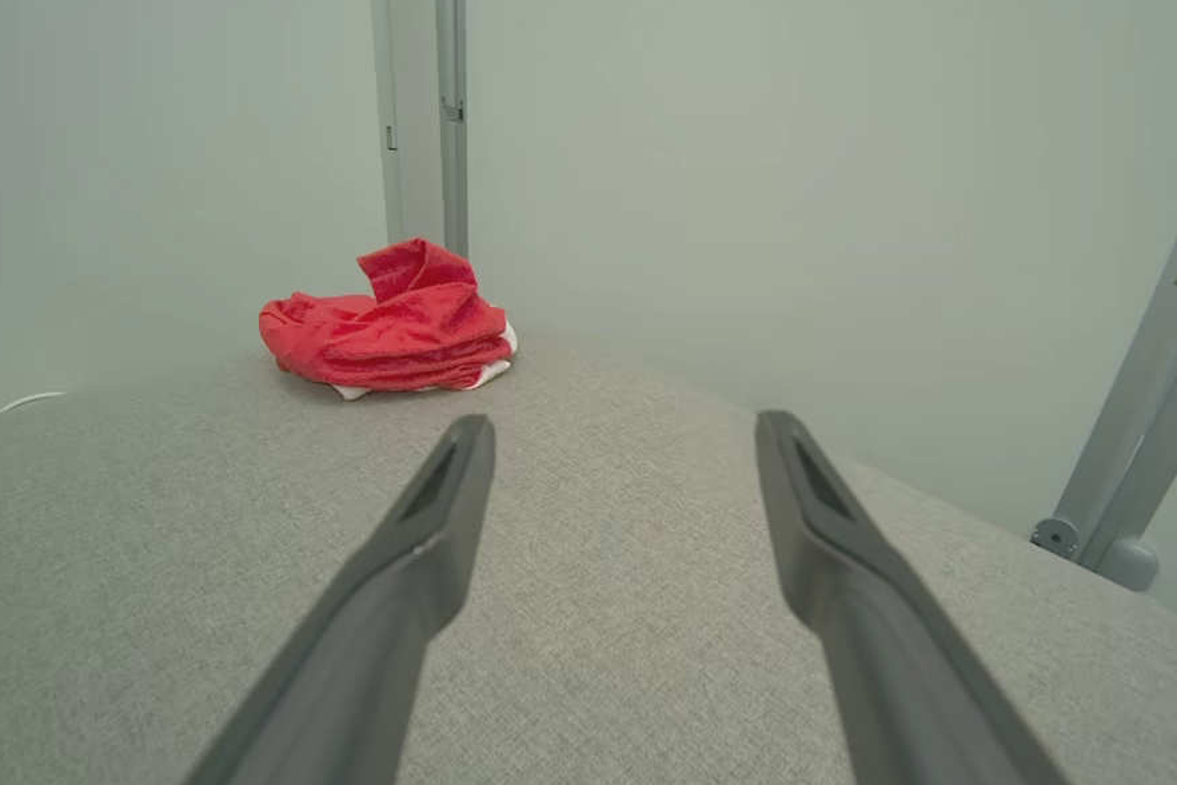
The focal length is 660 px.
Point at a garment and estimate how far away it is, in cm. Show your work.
Location: (388, 329)
Endpoints: (306, 379), (479, 292)
Span in pixels = sqrt((479 - 306)**2 + (379 - 292)**2) = 194 px
True span ~ 12.3 cm
Depth = focal length * true span / span in pixels = 660 * 12.3 / 194 = 41.8 cm
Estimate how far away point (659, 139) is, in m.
0.731
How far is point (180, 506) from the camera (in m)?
0.322
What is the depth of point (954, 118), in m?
0.523
